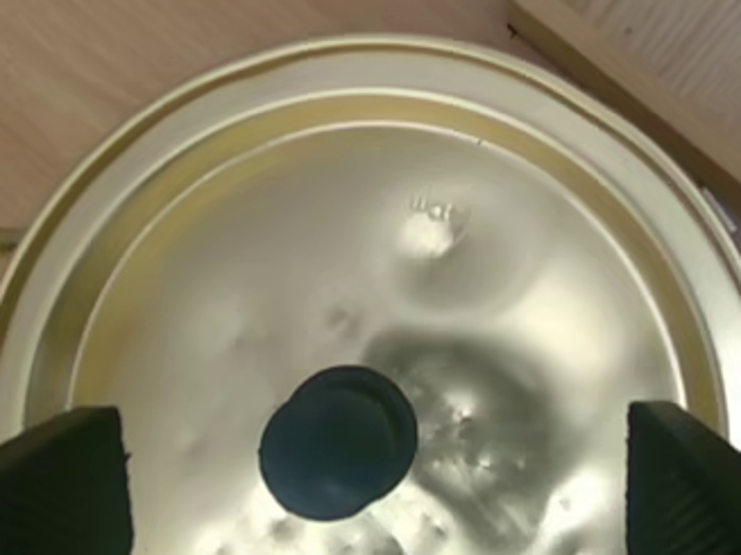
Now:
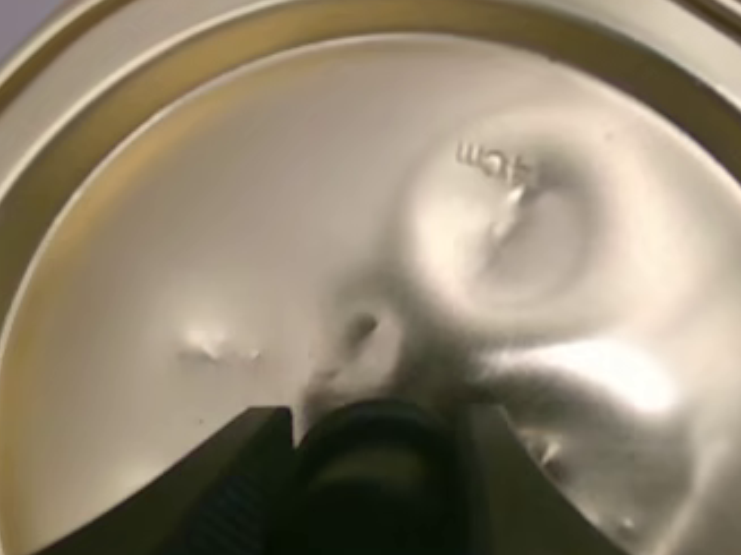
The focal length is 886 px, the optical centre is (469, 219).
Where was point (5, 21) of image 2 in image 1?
out of view
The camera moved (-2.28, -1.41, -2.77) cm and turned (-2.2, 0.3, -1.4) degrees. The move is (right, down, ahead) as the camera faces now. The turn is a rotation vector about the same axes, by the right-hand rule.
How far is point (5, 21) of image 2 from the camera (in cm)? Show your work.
Match in image 1: out of view, so can't triangulate
Depth ≈ 30.6 cm
